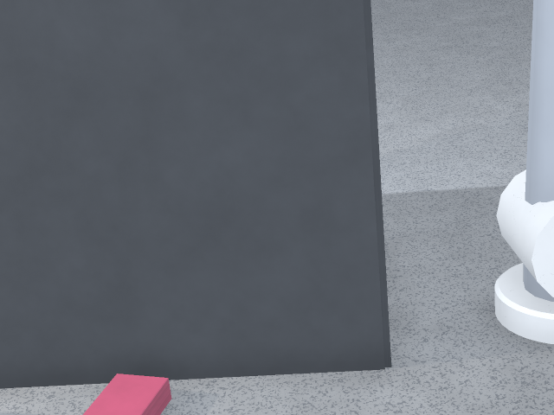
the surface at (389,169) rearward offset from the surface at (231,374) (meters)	0.52
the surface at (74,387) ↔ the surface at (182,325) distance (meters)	0.13
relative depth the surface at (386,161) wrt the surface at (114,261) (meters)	0.59
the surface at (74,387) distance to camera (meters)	0.94
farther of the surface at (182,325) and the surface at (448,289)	surface at (448,289)
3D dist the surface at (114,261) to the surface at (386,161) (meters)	0.69
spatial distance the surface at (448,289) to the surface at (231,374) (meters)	0.28
